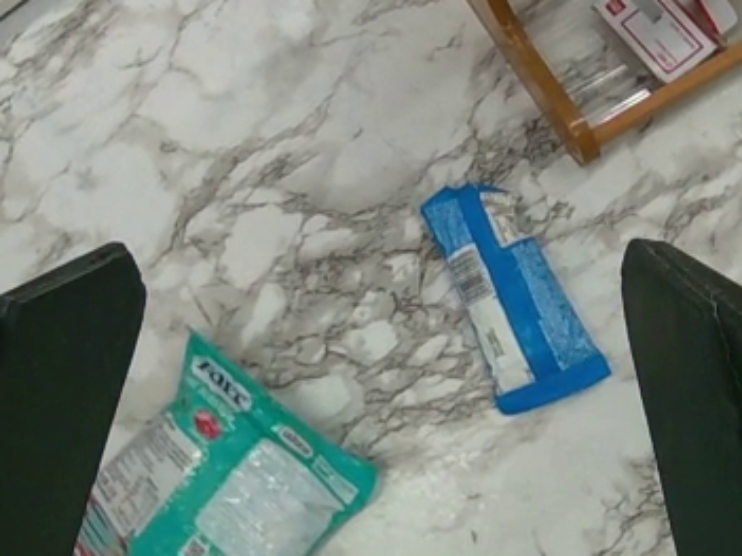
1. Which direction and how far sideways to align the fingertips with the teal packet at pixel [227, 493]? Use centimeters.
9.3 centimeters to the left
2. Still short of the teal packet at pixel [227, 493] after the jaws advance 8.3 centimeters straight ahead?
no
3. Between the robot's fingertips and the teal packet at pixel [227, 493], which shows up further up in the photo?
the robot's fingertips
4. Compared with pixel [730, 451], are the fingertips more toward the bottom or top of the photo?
top
